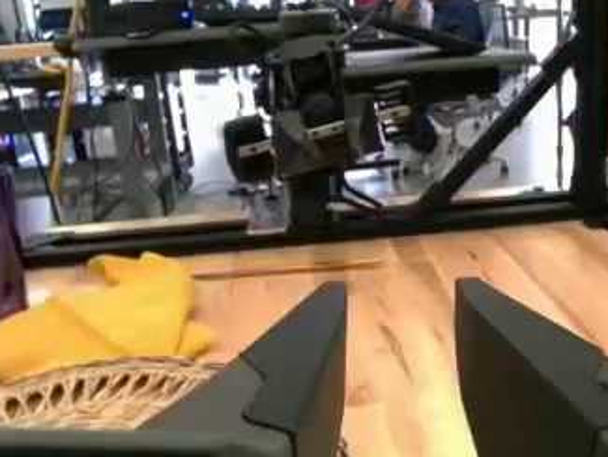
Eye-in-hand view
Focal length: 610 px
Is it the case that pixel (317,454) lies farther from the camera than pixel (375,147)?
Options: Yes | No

No

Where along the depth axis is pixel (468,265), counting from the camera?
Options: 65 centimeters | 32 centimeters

65 centimeters

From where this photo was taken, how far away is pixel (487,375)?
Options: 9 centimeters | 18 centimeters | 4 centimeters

9 centimeters

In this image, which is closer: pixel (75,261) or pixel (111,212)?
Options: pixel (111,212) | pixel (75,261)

pixel (75,261)

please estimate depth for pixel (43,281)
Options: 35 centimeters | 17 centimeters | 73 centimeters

73 centimeters

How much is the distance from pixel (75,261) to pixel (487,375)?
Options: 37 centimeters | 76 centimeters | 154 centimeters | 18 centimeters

76 centimeters

